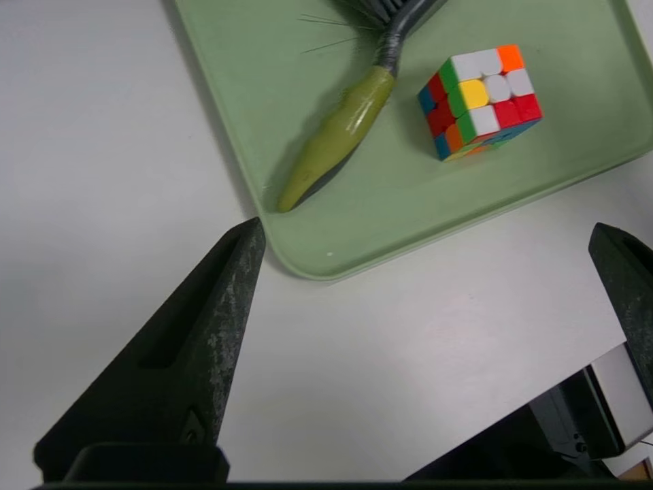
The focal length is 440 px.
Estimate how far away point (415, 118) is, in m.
0.327
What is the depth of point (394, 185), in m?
0.315
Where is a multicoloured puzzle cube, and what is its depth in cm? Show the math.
Location: (478, 99)
Endpoints: (426, 118), (530, 81)
Apparent size = √((530 - 426)² + (118 - 81)²) = 110 px
Actual size ≈ 7.5 cm
Depth = focal length · actual size / apparent size = 440 · 7.5 / 110 = 30.0 cm
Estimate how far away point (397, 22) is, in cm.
29.4
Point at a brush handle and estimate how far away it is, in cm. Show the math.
Location: (345, 126)
Endpoints: (280, 212), (388, 69)
Apparent size = √((388 - 280)² + (212 - 69)²) = 179 px
Actual size ≈ 11.7 cm
Depth = focal length · actual size / apparent size = 440 · 11.7 / 179 = 28.8 cm
